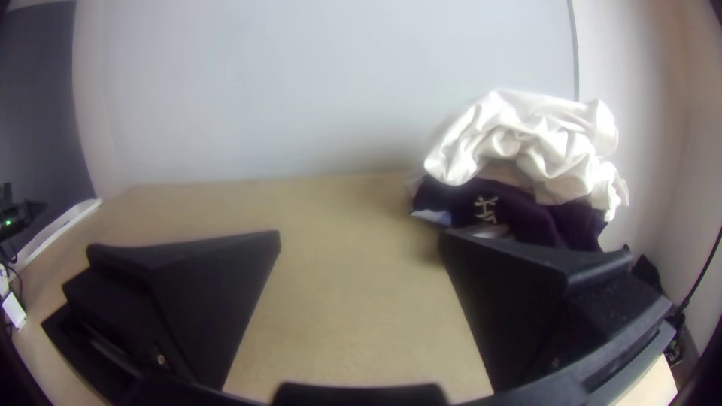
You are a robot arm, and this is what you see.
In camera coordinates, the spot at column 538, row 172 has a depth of 20.8 cm.
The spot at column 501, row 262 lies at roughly 6.2 cm from the camera.
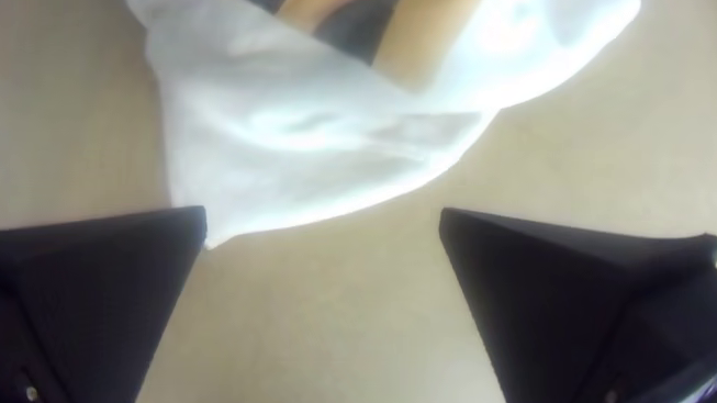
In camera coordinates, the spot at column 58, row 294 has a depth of 4.6 cm.
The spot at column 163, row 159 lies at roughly 18.6 cm from the camera.
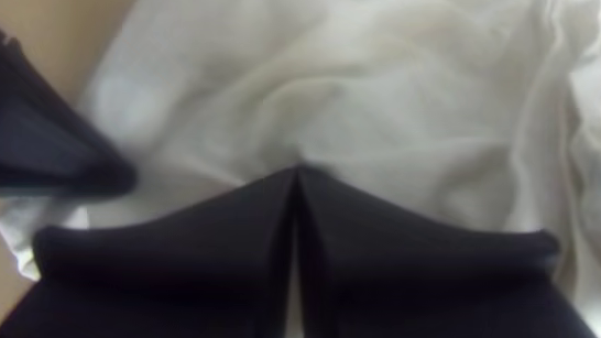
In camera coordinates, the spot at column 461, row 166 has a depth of 16.9 cm.
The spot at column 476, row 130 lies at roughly 17.4 cm from the camera.
